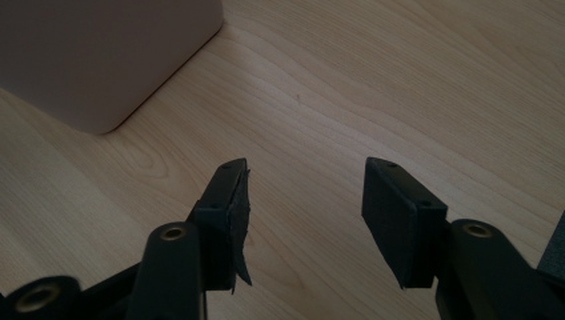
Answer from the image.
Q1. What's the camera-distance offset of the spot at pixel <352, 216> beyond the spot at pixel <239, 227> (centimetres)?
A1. How much farther the spot at pixel <352, 216> is than the spot at pixel <239, 227> from the camera: 10.1 cm.

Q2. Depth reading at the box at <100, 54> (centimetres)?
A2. Along the camera's viewing axis, the box at <100, 54> is 16.8 cm out.

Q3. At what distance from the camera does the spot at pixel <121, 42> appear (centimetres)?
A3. From the viewpoint of this photo, the spot at pixel <121, 42> is 17.5 cm away.

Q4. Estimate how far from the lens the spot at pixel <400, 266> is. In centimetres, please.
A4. The range from the camera to the spot at pixel <400, 266> is 7.7 cm.

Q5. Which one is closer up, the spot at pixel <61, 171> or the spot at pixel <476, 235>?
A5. Between the spot at pixel <61, 171> and the spot at pixel <476, 235>, the one that comes first in depth is the spot at pixel <476, 235>.

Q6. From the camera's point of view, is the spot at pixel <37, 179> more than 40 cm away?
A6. no

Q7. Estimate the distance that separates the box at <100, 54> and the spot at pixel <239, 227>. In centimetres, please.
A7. The Euclidean distance from the box at <100, 54> to the spot at pixel <239, 227> measures 15.1 cm.

